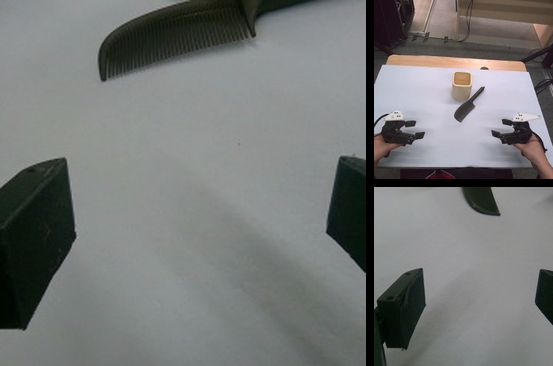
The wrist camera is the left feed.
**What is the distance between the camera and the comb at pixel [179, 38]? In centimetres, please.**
Somewhere near 22.2 centimetres.

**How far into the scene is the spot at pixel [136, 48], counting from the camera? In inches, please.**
I'd estimate 8.9 inches.

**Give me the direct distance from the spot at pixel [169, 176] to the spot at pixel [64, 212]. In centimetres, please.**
It's about 8.3 centimetres.

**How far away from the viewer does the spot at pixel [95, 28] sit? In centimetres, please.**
Roughly 25.8 centimetres.

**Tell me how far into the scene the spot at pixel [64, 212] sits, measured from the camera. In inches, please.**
3.7 inches, roughly.

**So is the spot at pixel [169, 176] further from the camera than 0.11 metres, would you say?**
yes

